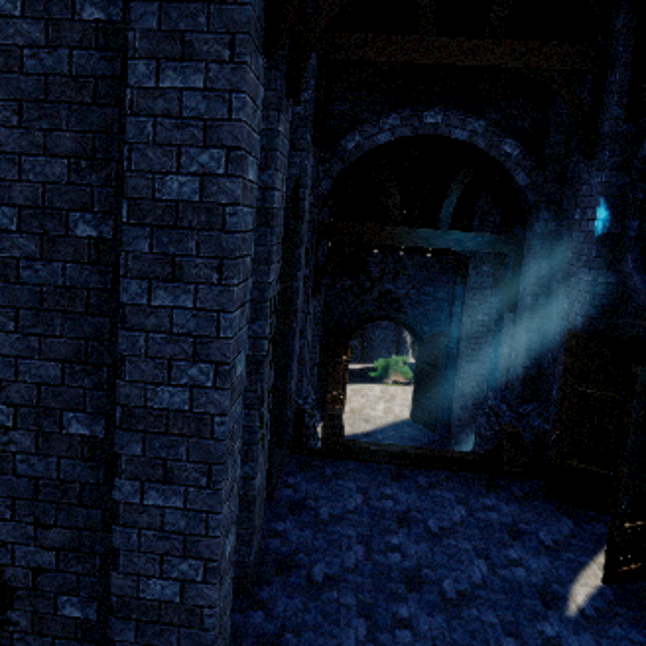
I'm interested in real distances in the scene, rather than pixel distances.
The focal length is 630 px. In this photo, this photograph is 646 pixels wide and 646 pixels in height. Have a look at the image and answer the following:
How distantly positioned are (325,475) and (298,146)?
5232 mm

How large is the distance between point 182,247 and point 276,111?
230 centimetres

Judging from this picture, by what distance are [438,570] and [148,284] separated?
5377mm

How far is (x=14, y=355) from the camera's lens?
15.7 ft

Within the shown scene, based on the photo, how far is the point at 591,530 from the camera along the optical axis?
9.21m

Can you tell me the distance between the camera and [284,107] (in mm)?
6257

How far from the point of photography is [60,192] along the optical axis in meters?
4.57

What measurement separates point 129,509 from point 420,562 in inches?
176

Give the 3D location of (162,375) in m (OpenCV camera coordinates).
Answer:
(-1.16, 0.36, 4.46)

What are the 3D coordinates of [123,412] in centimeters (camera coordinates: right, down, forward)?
(-147, 64, 453)

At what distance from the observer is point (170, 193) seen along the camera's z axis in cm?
425

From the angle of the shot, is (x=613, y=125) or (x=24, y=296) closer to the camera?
(x=24, y=296)

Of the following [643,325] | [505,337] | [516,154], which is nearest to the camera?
[643,325]

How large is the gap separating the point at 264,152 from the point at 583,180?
21.3 ft

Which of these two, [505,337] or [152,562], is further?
[505,337]

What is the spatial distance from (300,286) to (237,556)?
479 centimetres

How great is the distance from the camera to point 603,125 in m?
9.72

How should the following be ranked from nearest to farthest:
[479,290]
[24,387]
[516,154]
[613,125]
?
[24,387], [613,125], [516,154], [479,290]

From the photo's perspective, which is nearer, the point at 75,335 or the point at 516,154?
the point at 75,335

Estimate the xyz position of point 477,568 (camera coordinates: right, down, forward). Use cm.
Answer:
(185, 297, 792)

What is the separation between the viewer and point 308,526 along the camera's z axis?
8.52 m

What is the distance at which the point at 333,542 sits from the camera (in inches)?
322

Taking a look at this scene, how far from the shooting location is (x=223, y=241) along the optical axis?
429 centimetres
